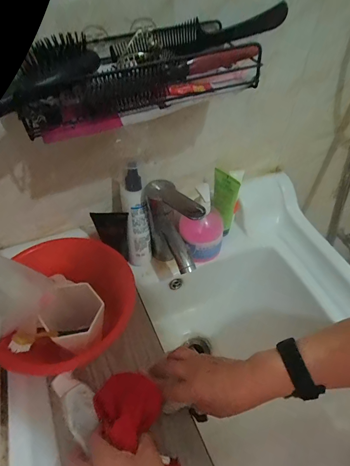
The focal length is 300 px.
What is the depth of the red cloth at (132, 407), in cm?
36.2
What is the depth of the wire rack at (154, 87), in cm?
33.6
